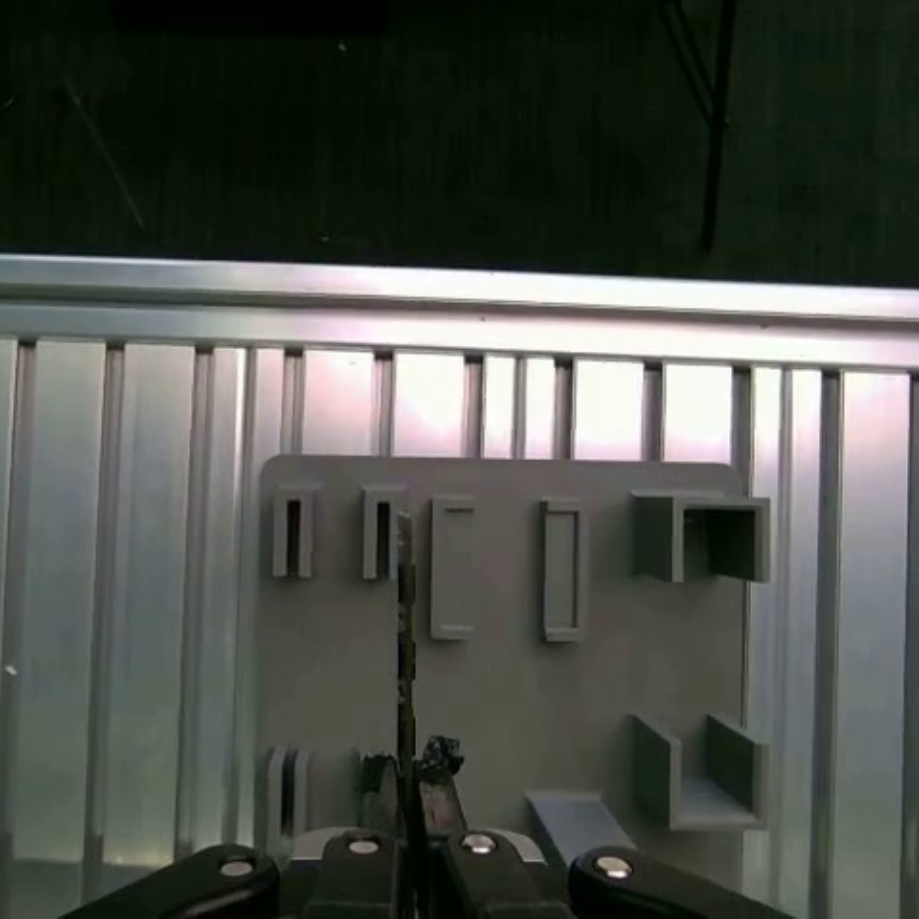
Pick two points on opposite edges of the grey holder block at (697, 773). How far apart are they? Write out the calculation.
Actual size: about 5.0 cm
Opposite edges: (632, 773), (764, 773)
Size in the image = 764 - 632 = 132 px
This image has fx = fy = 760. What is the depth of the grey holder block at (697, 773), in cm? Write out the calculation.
Distance = focal length * actual size / size in the image = 760 * 5.0 / 132 = 28.8 cm
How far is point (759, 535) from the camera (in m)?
0.29
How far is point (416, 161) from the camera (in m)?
1.14
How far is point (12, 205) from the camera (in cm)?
114.1
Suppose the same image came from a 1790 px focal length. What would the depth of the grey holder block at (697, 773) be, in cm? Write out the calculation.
Distance = focal length * actual size / size in the image = 1790 * 5.0 / 132 = 67.8 cm
